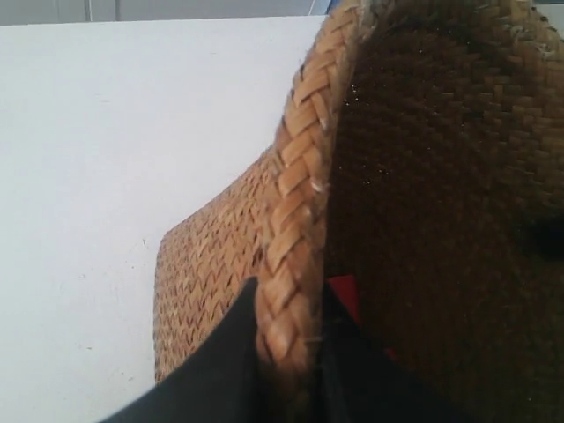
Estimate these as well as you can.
Give me the depth of the spot at (107, 216). Answer in centimetres. Digits only.
41.4
distance from camera to the spot at (87, 115), in centimetres? Digits only.
48.9
Can you see whether the spot at (187, 35) or the spot at (102, 251) is farther from the camera?
spot at (187, 35)
Give me the depth of the spot at (63, 386). Answer in centimetres. Digits only.
31.7
